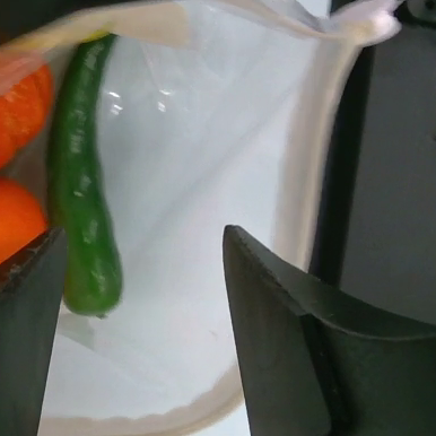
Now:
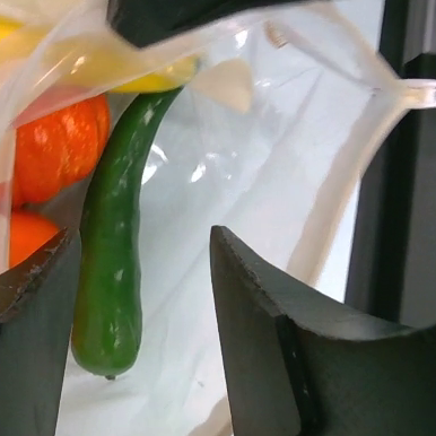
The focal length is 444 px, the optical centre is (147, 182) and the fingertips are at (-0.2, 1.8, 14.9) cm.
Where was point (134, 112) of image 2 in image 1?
[78, 60]
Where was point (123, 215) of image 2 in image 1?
[86, 170]
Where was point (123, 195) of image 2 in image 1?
[82, 150]
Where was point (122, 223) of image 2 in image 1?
[86, 177]
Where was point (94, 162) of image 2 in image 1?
[43, 118]
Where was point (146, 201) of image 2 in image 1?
[106, 139]
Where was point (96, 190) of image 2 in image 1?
[55, 148]
